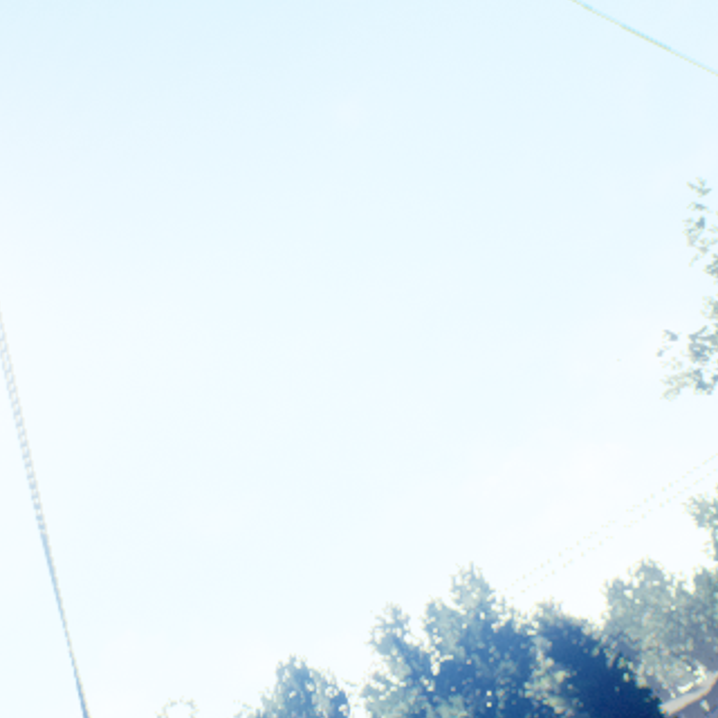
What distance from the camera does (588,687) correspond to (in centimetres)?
3902

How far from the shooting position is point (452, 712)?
119 feet

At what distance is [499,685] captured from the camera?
3997 cm

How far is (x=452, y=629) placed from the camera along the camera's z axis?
135ft

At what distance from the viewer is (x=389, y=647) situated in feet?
136

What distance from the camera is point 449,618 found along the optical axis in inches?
1628
